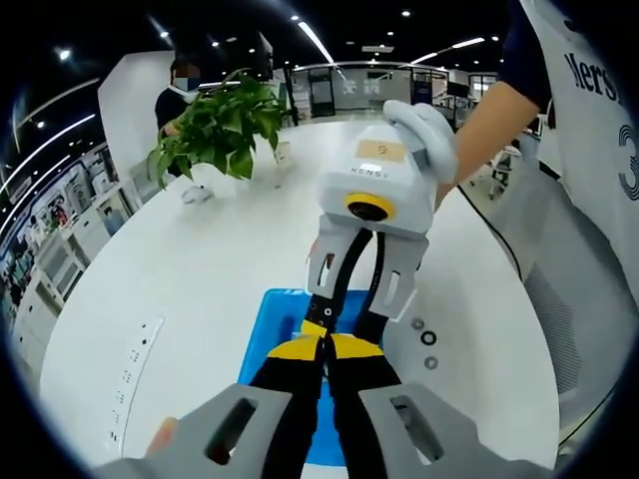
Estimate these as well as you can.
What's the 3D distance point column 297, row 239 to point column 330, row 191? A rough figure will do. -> Somewhere around 26cm.
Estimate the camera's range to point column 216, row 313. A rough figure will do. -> Somewhere near 26cm.
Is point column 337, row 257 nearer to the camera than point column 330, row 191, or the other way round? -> Closer: point column 330, row 191
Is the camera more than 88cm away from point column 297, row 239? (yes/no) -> no
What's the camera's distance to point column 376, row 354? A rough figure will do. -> Close to 8cm.
